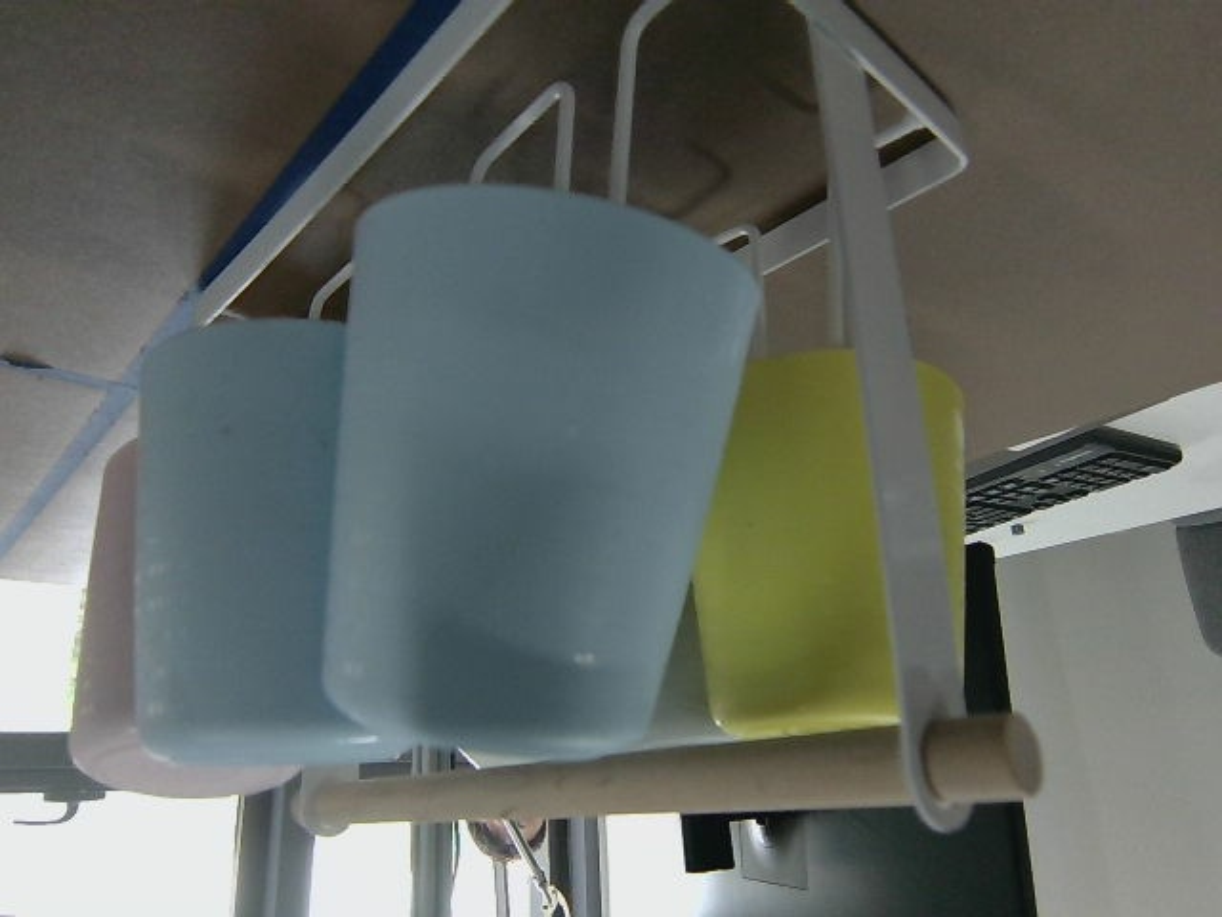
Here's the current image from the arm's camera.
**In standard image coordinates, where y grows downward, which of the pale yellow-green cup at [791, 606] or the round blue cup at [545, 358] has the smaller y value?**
the round blue cup

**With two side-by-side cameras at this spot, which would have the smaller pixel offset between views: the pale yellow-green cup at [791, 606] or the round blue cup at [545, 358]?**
the pale yellow-green cup

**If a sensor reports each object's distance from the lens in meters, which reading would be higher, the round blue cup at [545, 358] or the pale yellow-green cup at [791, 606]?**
the pale yellow-green cup

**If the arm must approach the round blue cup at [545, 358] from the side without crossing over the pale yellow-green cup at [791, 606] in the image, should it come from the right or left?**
left

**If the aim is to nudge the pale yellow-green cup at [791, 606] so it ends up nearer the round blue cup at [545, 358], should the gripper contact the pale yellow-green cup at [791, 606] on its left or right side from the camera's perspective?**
right

